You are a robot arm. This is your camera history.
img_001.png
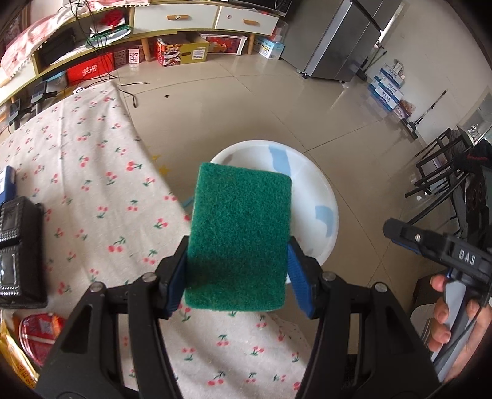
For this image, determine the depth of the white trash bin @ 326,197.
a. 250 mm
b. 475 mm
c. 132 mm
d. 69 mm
a. 250 mm
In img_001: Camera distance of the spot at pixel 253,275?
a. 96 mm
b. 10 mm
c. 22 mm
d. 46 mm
a. 96 mm
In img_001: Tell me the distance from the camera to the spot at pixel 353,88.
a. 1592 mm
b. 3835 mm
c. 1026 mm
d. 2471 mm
a. 1592 mm
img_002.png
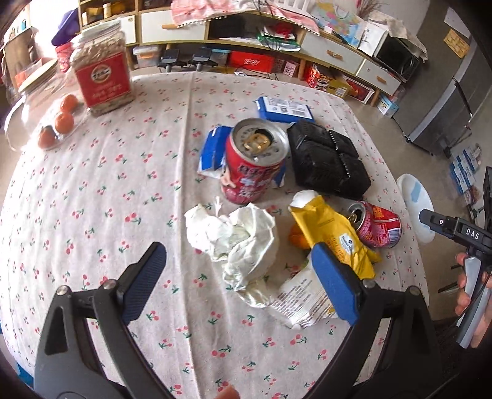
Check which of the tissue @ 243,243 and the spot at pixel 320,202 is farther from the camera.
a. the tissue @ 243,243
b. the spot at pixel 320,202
b. the spot at pixel 320,202
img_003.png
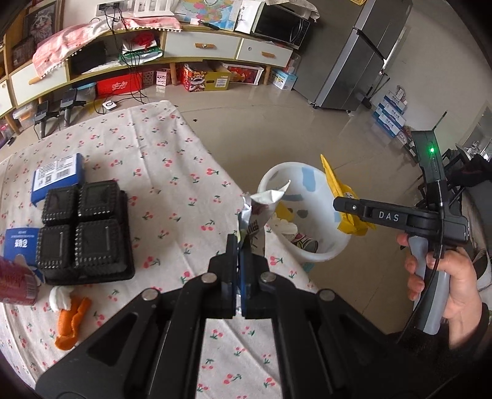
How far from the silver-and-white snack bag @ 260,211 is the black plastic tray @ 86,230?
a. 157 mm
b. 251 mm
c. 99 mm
a. 157 mm
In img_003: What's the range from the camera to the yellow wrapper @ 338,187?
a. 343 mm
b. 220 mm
b. 220 mm
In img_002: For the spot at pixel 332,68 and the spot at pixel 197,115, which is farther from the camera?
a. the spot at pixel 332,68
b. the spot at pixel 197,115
a. the spot at pixel 332,68
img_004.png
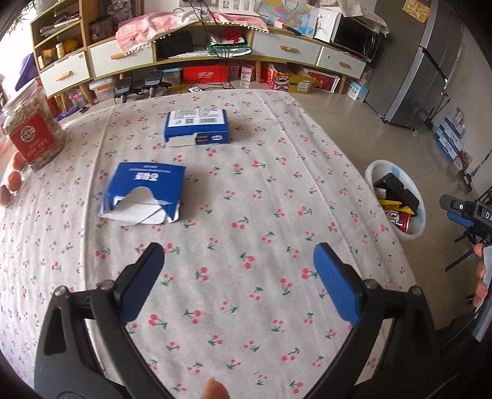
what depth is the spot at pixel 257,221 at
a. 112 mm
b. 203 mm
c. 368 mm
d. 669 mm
b. 203 mm
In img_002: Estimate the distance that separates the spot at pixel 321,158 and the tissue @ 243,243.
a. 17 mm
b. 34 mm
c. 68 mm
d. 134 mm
d. 134 mm
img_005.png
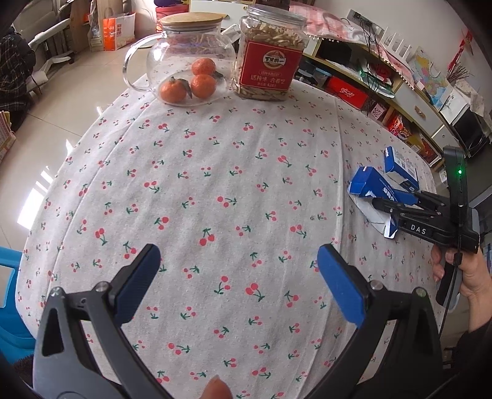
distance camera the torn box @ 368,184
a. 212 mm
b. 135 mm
a. 212 mm
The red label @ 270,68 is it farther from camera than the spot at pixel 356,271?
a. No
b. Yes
b. Yes
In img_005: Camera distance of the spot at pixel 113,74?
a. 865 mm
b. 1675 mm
a. 865 mm
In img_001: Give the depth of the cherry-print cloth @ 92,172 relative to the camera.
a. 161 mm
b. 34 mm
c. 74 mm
a. 161 mm
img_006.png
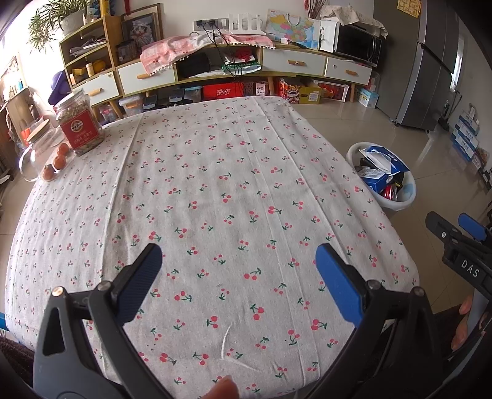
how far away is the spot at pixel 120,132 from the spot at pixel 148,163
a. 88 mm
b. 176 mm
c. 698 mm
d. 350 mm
b. 176 mm
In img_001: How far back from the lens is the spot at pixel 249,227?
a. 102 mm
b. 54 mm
a. 102 mm
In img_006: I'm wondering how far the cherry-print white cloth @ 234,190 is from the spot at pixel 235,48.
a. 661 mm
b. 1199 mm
b. 1199 mm
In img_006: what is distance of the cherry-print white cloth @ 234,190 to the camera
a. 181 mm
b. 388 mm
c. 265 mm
c. 265 mm
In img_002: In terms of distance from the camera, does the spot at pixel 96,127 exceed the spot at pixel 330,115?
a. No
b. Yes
a. No
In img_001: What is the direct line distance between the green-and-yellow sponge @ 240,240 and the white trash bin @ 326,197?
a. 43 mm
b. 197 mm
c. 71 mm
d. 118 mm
b. 197 mm
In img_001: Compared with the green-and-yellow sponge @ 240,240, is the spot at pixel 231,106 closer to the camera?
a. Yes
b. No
b. No
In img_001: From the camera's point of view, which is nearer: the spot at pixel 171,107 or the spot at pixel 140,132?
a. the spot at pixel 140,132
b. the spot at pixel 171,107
a. the spot at pixel 140,132
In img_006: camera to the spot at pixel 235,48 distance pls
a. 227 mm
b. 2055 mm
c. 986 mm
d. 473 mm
c. 986 mm
